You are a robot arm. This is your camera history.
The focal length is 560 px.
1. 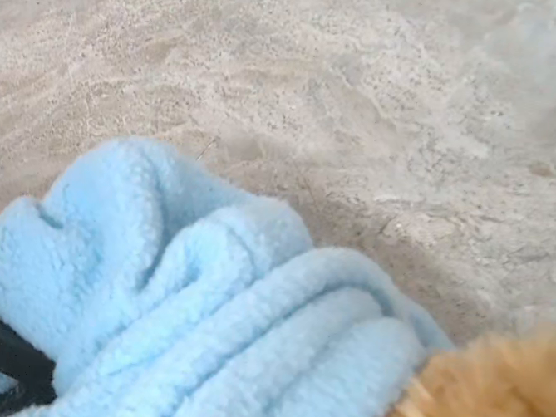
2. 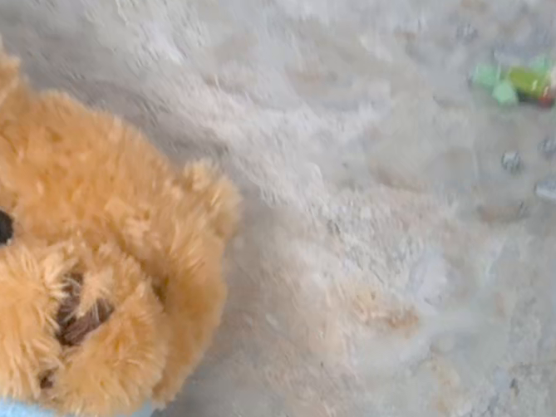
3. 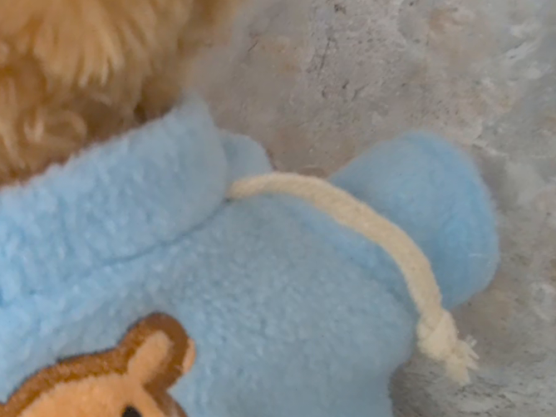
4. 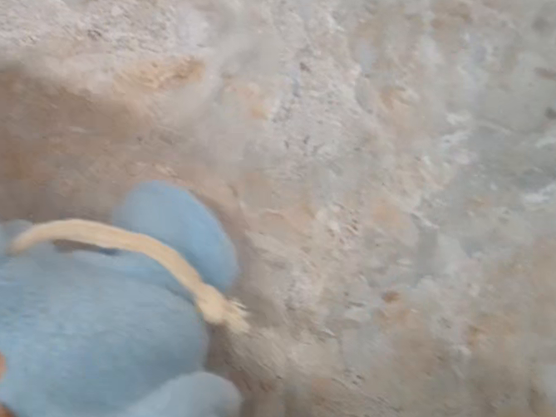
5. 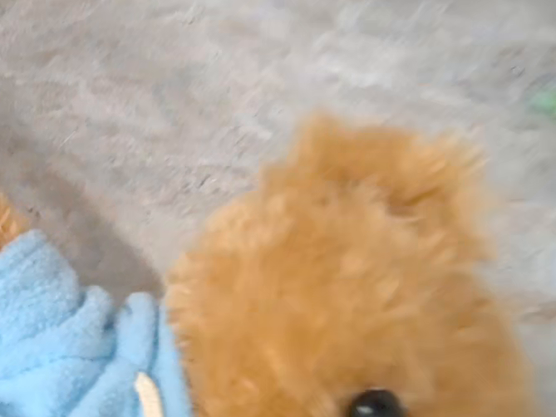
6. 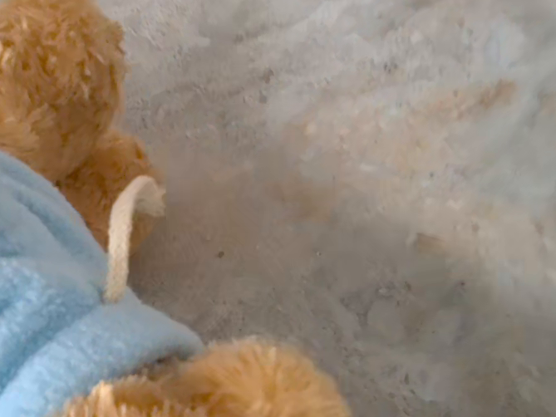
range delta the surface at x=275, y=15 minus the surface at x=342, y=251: 7cm
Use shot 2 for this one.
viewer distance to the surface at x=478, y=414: 25cm
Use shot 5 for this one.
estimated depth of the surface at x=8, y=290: 14cm
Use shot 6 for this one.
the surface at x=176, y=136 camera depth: 32cm
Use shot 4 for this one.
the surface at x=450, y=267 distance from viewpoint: 22cm
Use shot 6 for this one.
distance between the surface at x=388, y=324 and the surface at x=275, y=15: 17cm
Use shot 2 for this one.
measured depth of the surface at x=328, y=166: 28cm
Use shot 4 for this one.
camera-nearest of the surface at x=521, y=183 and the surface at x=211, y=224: The surface at x=211, y=224
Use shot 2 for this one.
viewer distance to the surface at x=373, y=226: 27cm
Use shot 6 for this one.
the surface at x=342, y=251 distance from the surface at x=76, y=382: 18cm
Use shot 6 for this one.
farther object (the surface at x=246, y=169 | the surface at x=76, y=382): The surface at x=246, y=169
